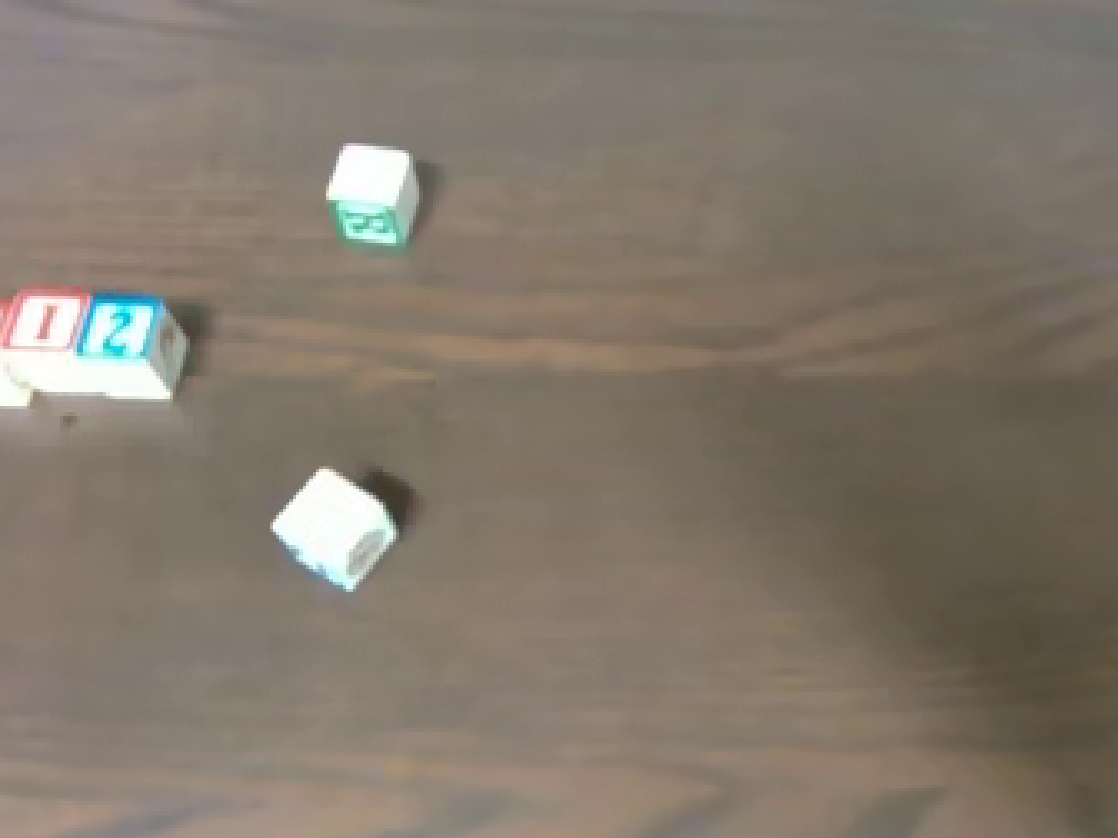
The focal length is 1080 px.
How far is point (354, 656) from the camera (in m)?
0.41
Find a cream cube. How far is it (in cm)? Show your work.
Position in the image: (337, 527)
Opposite edges: (297, 494), (375, 562)
Span in the image = sqrt((375 - 297)^2 + (562 - 494)^2) = 103 px
True span: about 3.8 cm
Depth = focal length * true span / span in the image = 1080 * 3.8 / 103 = 39.8 cm
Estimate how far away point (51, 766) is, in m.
0.39
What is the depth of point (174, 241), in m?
0.49
